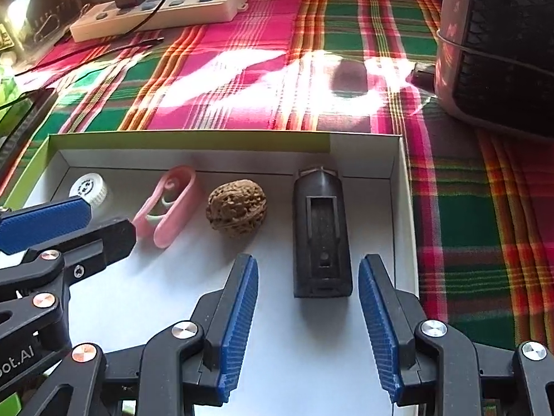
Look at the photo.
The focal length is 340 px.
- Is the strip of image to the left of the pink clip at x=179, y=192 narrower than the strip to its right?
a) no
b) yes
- b
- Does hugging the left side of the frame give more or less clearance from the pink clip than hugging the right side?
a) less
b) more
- a
